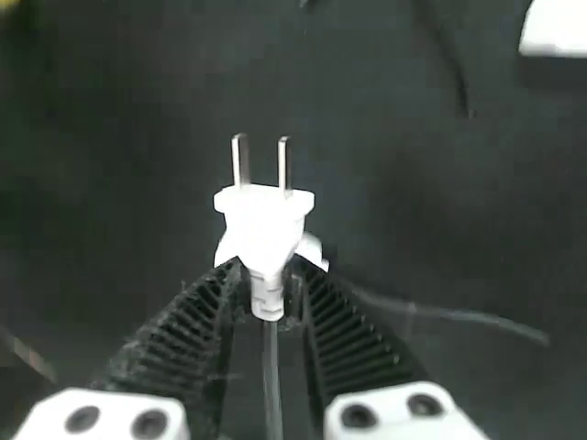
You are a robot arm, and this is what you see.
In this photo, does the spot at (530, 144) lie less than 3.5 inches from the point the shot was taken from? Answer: Nope.
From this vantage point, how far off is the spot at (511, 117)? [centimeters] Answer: 19.6
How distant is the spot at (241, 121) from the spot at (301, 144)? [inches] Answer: 1.2
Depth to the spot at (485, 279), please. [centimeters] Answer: 23.1
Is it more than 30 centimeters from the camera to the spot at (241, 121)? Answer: Nope.
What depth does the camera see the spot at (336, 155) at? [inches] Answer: 8.0
